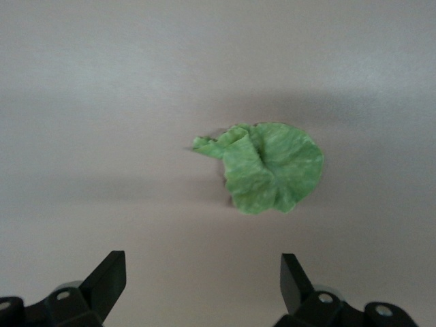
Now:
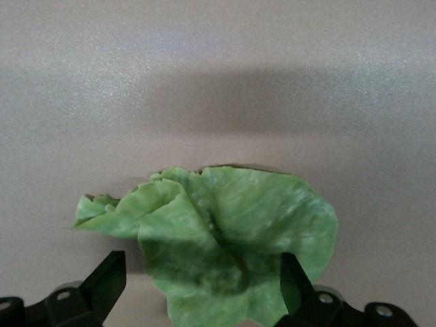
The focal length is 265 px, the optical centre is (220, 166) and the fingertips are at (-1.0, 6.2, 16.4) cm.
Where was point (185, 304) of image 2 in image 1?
[243, 195]
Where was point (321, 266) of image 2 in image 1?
[315, 180]
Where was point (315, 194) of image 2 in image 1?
[312, 140]
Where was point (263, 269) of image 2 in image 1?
[284, 178]
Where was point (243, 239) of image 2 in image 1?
[275, 160]
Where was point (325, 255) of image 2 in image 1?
[317, 173]
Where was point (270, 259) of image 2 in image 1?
[288, 173]
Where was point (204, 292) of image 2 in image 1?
[253, 189]
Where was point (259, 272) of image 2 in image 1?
[282, 179]
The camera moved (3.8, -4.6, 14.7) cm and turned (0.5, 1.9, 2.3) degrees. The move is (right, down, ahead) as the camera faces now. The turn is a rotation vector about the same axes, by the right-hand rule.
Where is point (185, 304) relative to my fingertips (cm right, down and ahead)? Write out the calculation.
Same point in image 1: (243, 195)
Lens distortion: small
Without the rotation = (243, 195) rotated by (-0.5, -1.9, -2.3) degrees = (235, 197)
Disparity in y = 197 - 304 = -107 px
Pixels from centre = 197 - 166 = 31 px
Depth = (focal length · move down - pixels from centre · move ahead) / disparity = (265 · (-4.6) - 31 · 14.7) / (-107) = (-1219 - 455.7) / (-107) = -1674.7 / (-107) = 15.7 cm
Right of the camera = (x - centre x) · depth / focal length = (185 - 220) · 15.7 / 265 = -2.1 cm
Down from the camera = (y - centre y) · depth / focal length = (304 - 166) · 15.7 / 265 = 8.2 cm
From the fingertips = (right, down, depth) - fingertips = (-2.1, 8.2, 15.7) - (-1.0, 6.2, 16.4) = (-1.1, 2.0, -0.7) cm
Between the fingers? no
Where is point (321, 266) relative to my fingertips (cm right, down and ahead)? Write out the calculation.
Same point in image 1: (315, 180)
Lens distortion: small
Without the rotation = (315, 180) rotated by (-0.5, -1.9, -2.3) degrees = (306, 179)
Disparity in y = 179 - 266 = -87 px
Pixels from centre = 179 - 166 = 13 px
Depth = (focal length · move down - pixels from centre · move ahead) / disparity = (265 · (-4.6) - 13 · 14.7) / (-87) = (-1219 - 191.1) / (-87) = -1410.1 / (-87) = 16.2 cm
Right of the camera ≈ 6.3 cm
Down from the camera ≈ 6.2 cm
From the fingertips = (right, down, depth) - fingertips = (6.3, 6.2, 16.2) - (-1.0, 6.2, 16.4) = (7.3, 0.0, -0.2) cm
Between the fingers? no
